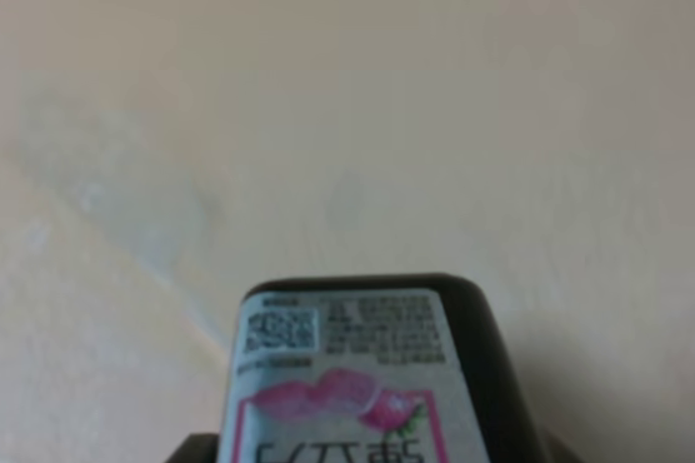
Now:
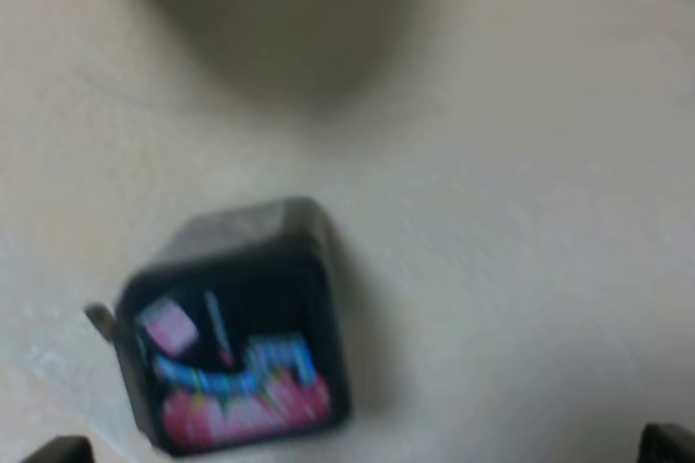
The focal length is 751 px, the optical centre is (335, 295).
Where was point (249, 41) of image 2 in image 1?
out of view
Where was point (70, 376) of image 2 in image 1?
[116, 205]
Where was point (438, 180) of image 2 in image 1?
out of view
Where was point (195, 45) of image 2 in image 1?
out of view
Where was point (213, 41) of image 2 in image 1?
out of view
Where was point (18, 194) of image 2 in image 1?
[52, 24]
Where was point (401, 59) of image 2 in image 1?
out of view
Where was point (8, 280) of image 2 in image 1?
[51, 112]
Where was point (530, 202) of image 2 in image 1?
out of view
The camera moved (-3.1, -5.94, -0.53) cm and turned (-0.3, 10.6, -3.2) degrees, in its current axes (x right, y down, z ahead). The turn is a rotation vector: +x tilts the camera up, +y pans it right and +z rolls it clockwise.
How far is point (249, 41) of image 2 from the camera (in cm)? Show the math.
In image 1: out of view, so can't triangulate
Estimated depth ≈ 20.6 cm
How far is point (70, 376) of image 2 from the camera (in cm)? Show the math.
In image 1: (116, 205)
Lens distortion: small
With the camera's turn undone = (116, 205) rotated by (0.3, -10.6, 3.2) degrees = (-39, 177)
Shift in y = 177 - 376 = -199 px
Pixels from centre = 177 - 295 = -118 px
Depth = (focal length * move down - pixels from centre * move ahead) / shift = (751 * (-5.94) - (-118) * (-0.53)) / (-199) = (-4460.94 - 62.54) / (-199) = -4523.48 / (-199) = 22.7 cm
